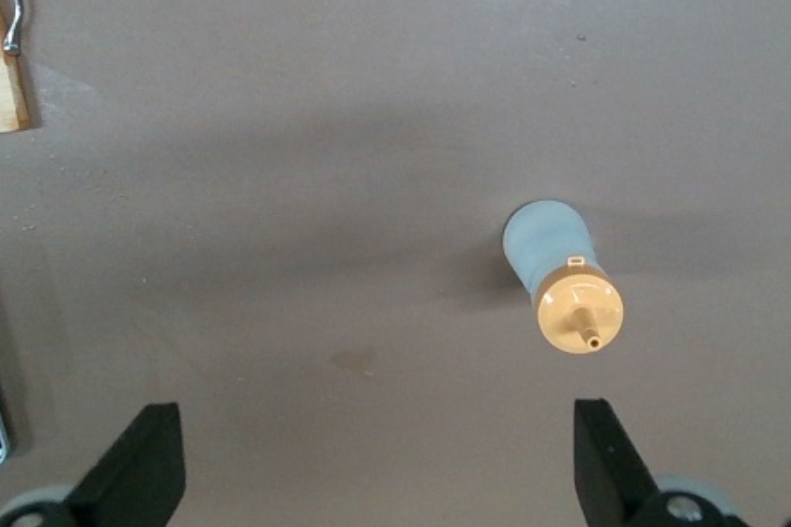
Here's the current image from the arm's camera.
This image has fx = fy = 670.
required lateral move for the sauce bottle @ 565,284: right
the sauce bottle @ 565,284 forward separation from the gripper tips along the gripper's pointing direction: 23.9 centimetres
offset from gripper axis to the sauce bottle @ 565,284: right: 9.9 centimetres and down: 4.0 centimetres
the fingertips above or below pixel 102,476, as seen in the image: above
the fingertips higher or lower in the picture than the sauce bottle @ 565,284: lower
